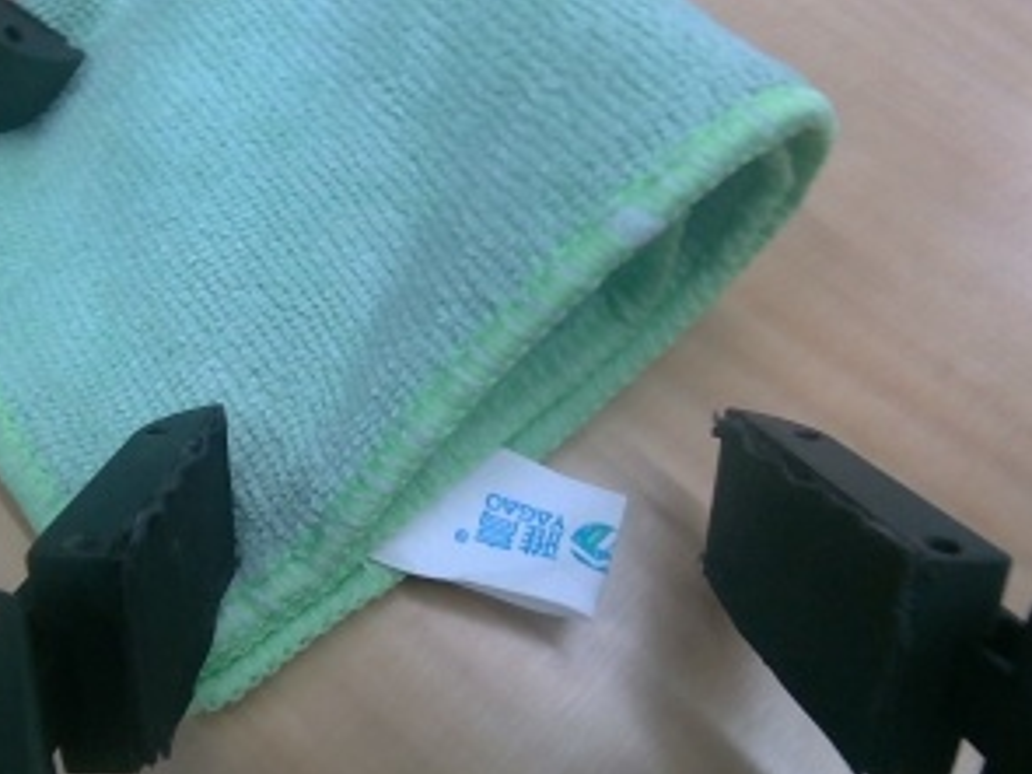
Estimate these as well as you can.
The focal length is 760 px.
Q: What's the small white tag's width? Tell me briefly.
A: Edge to edge, the small white tag spans 3 cm.
